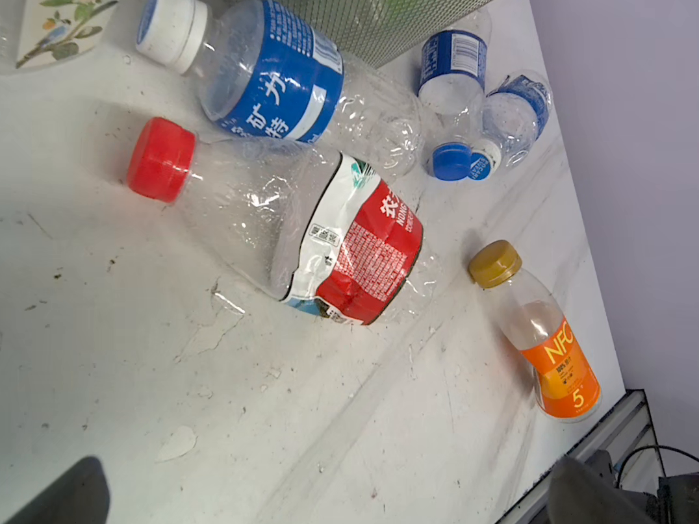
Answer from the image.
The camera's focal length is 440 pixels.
Teleop check — nudging the hand 10 inches forward, would it still be short of the red label near (380, 247)?
1: Yes
2: No
-> 2: No
Distance from the end of the fingers to the blue-labelled bottle near (272, 74), please.
1: 3 inches
2: 6 inches
-> 2: 6 inches
What side-to-side motion aligns the claw with the red label near (380, 247)?
1: 1 inch right
2: 1 inch left
-> 1: 1 inch right
Tell me the distance from the camera to the orange-labelled bottle near (523, 310).
1: 7 inches
2: 14 inches
3: 29 inches
4: 3 inches
-> 2: 14 inches
Which way is the orange-labelled bottle near (523, 310) from the fingertips, left or right, and how far?
1: 6 inches left
2: 6 inches right
-> 2: 6 inches right
